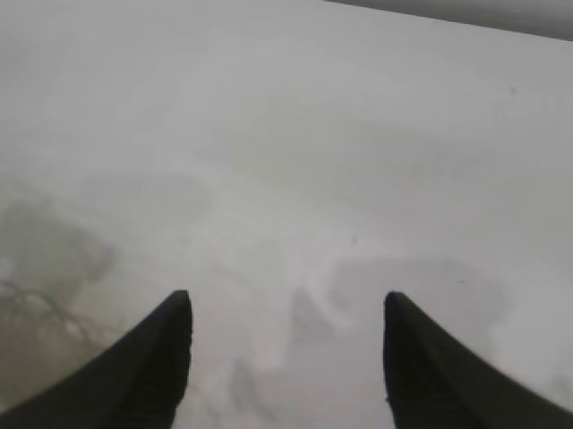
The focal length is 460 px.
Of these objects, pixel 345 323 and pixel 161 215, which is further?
pixel 161 215

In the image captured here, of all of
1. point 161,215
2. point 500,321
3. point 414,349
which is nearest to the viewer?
point 414,349

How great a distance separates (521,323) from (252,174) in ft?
0.624

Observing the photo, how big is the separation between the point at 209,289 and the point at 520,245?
19.3 cm

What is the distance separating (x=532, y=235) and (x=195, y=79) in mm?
262

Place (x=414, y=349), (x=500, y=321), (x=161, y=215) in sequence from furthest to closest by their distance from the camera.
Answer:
(x=161, y=215) > (x=500, y=321) > (x=414, y=349)

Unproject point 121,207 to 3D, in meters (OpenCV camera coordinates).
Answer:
(-0.125, 0.002, 0.343)

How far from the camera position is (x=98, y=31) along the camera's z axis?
38.8 centimetres

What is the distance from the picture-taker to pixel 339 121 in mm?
320

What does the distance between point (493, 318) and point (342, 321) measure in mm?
85

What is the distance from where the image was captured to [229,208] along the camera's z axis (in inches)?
12.66

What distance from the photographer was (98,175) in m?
0.351

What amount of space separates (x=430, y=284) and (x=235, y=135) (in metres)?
0.171

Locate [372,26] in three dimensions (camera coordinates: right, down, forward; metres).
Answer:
(0.059, -0.128, 0.330)

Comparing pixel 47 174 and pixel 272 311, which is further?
pixel 47 174

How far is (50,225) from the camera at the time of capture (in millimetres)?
338

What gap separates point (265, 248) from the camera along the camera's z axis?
0.306 metres

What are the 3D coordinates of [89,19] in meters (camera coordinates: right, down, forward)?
(-0.171, -0.159, 0.395)

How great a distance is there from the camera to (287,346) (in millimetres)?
283

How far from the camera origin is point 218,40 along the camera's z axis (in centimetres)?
36.6

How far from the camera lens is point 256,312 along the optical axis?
0.289m

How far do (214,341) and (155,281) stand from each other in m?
0.060
